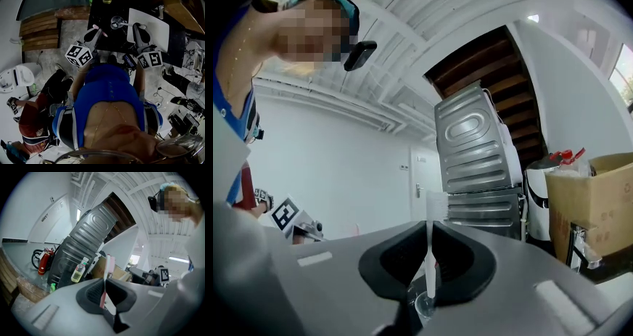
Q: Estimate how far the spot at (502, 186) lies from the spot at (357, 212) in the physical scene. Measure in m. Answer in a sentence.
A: The real-world distance between the spot at (357, 212) and the spot at (502, 186) is approximately 1.93 m.
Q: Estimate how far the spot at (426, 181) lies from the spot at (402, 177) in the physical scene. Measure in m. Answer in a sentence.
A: The real-world distance between the spot at (402, 177) and the spot at (426, 181) is approximately 0.71 m.
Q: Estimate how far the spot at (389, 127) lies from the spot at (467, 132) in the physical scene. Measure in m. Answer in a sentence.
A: The real-world distance between the spot at (467, 132) and the spot at (389, 127) is approximately 1.83 m.
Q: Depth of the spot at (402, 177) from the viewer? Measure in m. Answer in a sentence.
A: Seen from the camera, the spot at (402, 177) lies at a depth of 2.34 m.
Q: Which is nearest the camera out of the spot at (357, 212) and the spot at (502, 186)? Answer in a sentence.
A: Looking at the spot at (357, 212) and the spot at (502, 186), the camera sits closer to the spot at (502, 186).
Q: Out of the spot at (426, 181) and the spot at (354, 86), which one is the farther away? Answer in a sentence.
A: Of the spot at (426, 181) and the spot at (354, 86), the more distant from the viewpoint is the spot at (426, 181).
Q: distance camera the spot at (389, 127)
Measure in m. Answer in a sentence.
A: Looking through the camera, the spot at (389, 127) is about 2.14 m away.
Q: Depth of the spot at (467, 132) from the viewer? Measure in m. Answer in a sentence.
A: The camera is separated from the spot at (467, 132) by 0.72 m.
